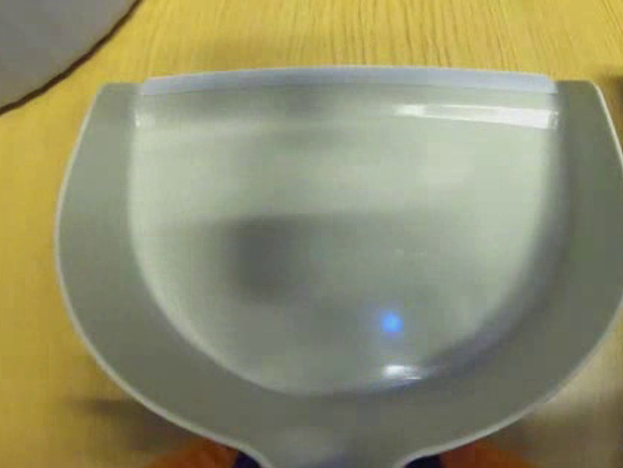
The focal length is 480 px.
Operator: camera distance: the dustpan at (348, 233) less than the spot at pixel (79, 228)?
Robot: No
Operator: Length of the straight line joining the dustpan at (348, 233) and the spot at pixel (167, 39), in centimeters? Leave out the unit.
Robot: 14.7
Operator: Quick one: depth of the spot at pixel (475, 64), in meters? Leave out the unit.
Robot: 0.195
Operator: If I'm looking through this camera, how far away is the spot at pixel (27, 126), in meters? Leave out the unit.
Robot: 0.208
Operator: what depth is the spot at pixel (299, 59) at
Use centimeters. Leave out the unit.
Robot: 20.2
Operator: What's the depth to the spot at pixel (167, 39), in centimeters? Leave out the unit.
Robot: 21.3
